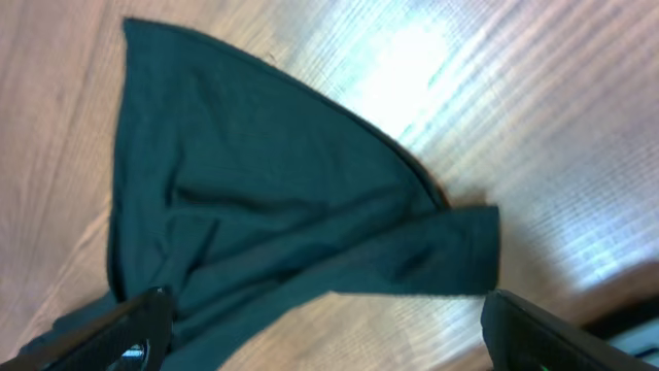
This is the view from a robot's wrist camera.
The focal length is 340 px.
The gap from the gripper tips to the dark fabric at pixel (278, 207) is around twenty-one centimetres.
